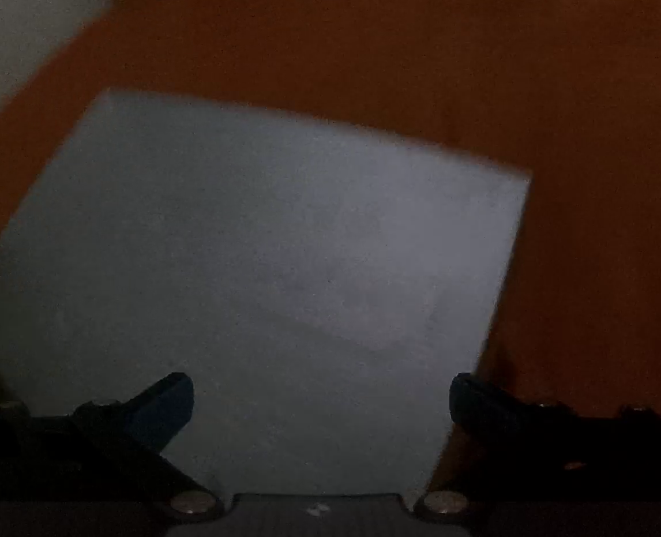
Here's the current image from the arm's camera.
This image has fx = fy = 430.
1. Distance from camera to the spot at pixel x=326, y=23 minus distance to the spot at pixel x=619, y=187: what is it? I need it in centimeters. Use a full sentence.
From the viewpoint, the spot at pixel x=326, y=23 is farther than the spot at pixel x=619, y=187 by approximately 26.6 centimetres.
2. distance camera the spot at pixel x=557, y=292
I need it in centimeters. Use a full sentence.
The camera is separated from the spot at pixel x=557, y=292 by 28.0 centimetres.
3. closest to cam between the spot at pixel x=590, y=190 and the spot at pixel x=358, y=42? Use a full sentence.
In this photo, of the spot at pixel x=590, y=190 and the spot at pixel x=358, y=42, the one closer to the camera is the spot at pixel x=590, y=190.
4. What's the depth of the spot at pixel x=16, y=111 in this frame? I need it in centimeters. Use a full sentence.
The camera is separated from the spot at pixel x=16, y=111 by 89.8 centimetres.
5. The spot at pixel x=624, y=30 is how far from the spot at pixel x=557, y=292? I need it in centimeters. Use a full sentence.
Between the spot at pixel x=557, y=292 and the spot at pixel x=624, y=30, the distance is 41.4 centimetres.
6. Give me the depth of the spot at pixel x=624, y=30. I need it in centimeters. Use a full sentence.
Looking through the camera, the spot at pixel x=624, y=30 is about 39.9 centimetres away.
